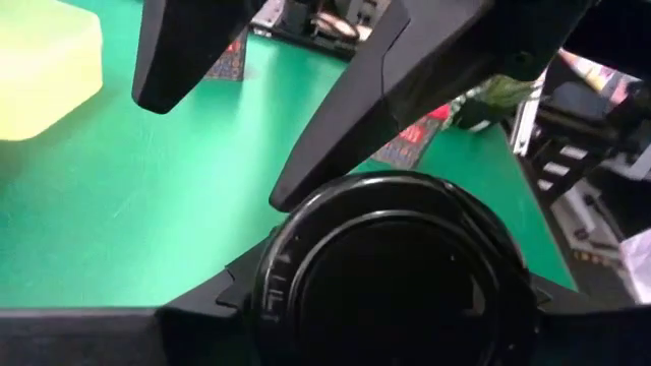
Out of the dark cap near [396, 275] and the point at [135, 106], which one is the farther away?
The point at [135, 106]

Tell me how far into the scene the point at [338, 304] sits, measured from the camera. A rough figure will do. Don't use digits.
Seven centimetres

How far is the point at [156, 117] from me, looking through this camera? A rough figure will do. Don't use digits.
Thirty-four centimetres

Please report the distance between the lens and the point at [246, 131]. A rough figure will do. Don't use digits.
Thirty-seven centimetres

